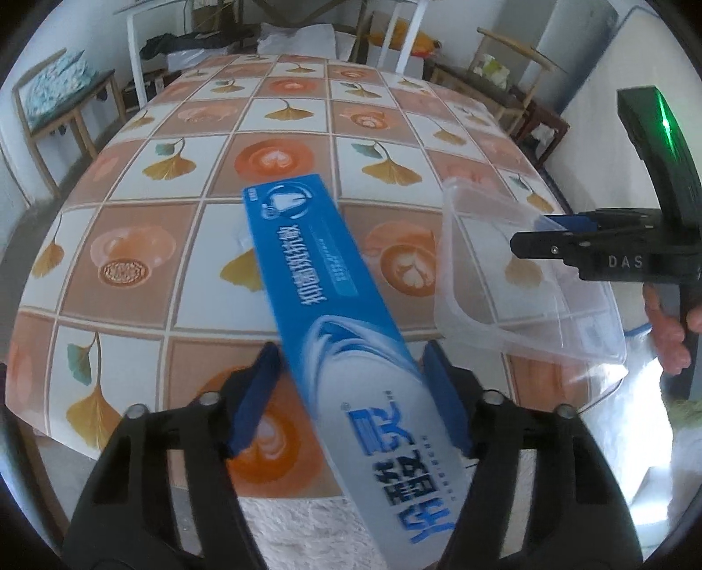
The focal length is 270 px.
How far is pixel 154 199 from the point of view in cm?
15.9

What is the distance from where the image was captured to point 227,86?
286 millimetres

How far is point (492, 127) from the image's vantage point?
365 mm

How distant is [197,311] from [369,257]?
0.353 ft

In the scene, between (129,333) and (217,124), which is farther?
(217,124)

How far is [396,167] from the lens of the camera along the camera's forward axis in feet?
0.752

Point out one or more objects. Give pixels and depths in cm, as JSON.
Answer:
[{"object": "tiled table", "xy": [285, 119], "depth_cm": 24.6}, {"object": "blue toothpaste box", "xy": [334, 307], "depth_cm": 10.5}]

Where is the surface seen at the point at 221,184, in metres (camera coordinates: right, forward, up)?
(-0.100, 0.179, 0.072)

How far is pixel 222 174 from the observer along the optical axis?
0.608 feet

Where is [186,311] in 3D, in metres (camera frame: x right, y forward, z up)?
(-0.091, 0.127, -0.018)

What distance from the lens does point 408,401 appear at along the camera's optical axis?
9.0 cm

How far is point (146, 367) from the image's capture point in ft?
0.346

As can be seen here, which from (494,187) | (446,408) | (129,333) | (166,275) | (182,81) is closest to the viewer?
(446,408)

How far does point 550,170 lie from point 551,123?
0.499 m

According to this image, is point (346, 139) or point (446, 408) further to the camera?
point (346, 139)

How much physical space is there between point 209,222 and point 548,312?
0.866 ft

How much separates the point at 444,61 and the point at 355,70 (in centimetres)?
177.6

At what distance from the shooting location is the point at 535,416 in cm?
6.4
